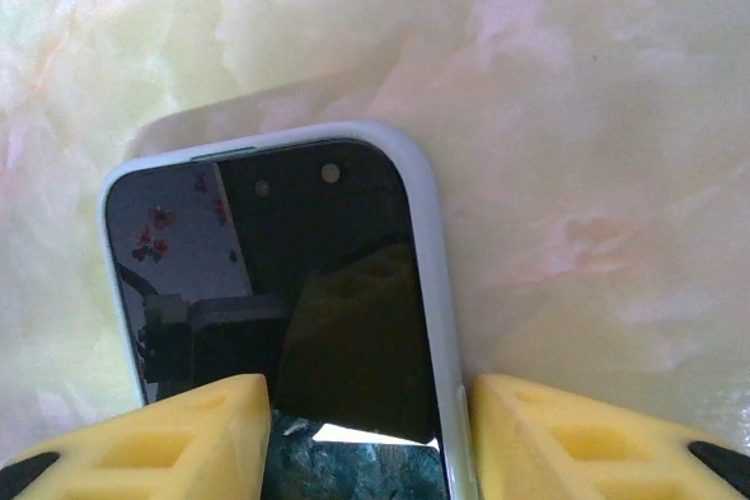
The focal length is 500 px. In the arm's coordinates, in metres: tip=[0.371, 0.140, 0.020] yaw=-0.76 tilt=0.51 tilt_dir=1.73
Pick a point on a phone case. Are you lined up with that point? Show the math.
Phone case: pixel (399, 148)
Going straight down, the gripper lands at: (371, 394)
Error right in the picture ≈ 0.008 m
Error up in the picture ≈ 0.046 m
Picture right, in the arm's axes = (cos(yaw), sin(yaw)) = (cos(-0.76), sin(-0.76)) = (0.725, -0.689)
Picture up, in the arm's axes = (-sin(yaw), cos(yaw)) = (0.689, 0.725)
Move = error right · picture right + error up · picture up = 0.008 · (0.725, -0.689) + 0.046 · (0.689, 0.725) = (0.037, 0.028) m
Goal = tip + move = (0.371, 0.140) + (0.037, 0.028) = (0.408, 0.168) m
Length of the move = √(0.037² + 0.028²) = 0.046 m
Lined up (within 0.02 m)? 0.046 ≥ 0.02, so no
